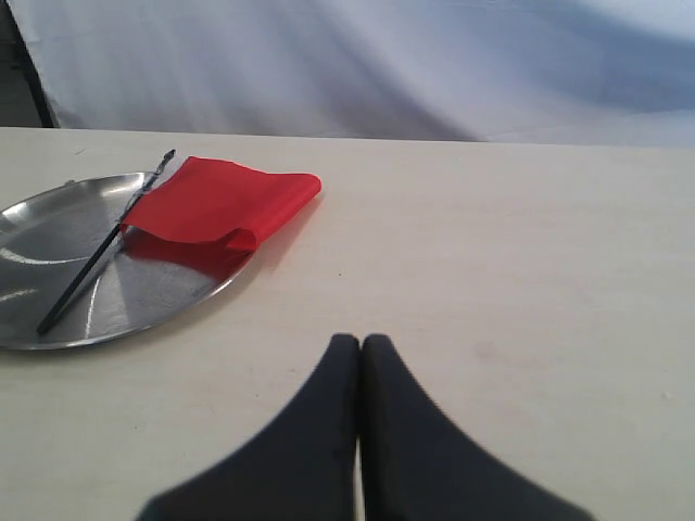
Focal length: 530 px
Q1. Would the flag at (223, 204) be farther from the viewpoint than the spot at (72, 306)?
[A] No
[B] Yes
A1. [B] Yes

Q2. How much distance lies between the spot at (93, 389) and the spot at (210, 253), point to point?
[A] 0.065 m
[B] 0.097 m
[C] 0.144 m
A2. [C] 0.144 m

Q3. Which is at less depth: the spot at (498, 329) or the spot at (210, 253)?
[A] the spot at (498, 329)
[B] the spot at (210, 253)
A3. [A] the spot at (498, 329)

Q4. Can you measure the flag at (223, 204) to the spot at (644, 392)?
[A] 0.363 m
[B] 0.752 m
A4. [A] 0.363 m

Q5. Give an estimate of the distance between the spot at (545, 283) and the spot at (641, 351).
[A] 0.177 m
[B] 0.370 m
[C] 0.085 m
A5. [C] 0.085 m

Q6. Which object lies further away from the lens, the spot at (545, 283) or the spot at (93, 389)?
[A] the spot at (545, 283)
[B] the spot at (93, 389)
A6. [A] the spot at (545, 283)

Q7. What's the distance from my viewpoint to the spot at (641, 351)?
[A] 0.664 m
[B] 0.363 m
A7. [B] 0.363 m

